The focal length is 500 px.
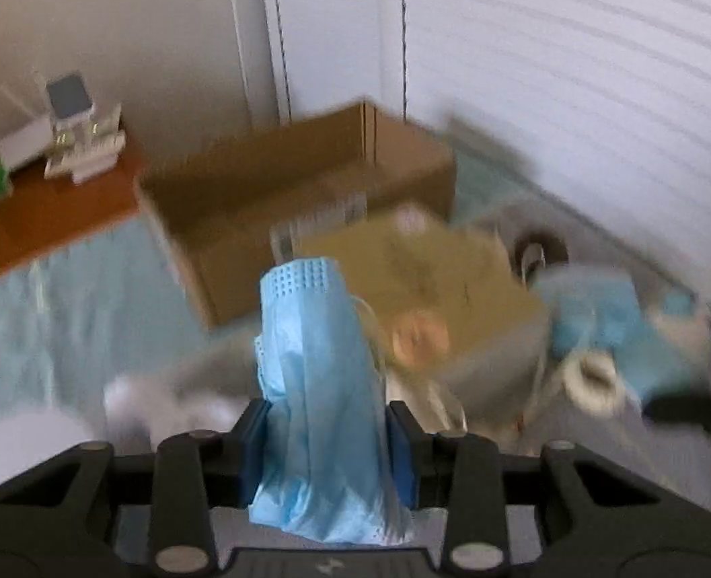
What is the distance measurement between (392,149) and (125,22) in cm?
67.5

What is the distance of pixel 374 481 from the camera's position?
0.400ft

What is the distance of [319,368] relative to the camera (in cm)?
13.3

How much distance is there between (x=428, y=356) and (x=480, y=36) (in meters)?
0.37

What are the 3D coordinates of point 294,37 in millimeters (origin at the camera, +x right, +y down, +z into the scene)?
(-110, -471, 849)

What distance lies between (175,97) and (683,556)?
41.39 inches

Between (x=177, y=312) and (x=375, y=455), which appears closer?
(x=375, y=455)

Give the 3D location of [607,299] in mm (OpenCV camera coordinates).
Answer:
(163, 6, 294)

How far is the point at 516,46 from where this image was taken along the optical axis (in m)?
0.42

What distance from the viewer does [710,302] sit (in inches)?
13.58

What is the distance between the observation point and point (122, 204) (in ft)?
1.93

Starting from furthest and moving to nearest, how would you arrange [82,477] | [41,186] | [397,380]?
[41,186], [397,380], [82,477]

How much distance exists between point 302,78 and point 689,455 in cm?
87.7

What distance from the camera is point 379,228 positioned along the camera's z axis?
1.048 ft

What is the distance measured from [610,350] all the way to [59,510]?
0.31m

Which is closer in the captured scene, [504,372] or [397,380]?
[397,380]

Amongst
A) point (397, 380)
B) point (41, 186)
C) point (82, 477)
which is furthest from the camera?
point (41, 186)

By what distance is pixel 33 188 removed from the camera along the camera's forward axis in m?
0.65

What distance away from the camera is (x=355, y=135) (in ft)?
1.54

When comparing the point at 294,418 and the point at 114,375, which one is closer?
the point at 294,418

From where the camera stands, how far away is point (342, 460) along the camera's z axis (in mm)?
122

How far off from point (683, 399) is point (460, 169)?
1.170ft

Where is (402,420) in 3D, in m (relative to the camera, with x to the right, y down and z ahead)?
(0.012, 0.032, 0.121)
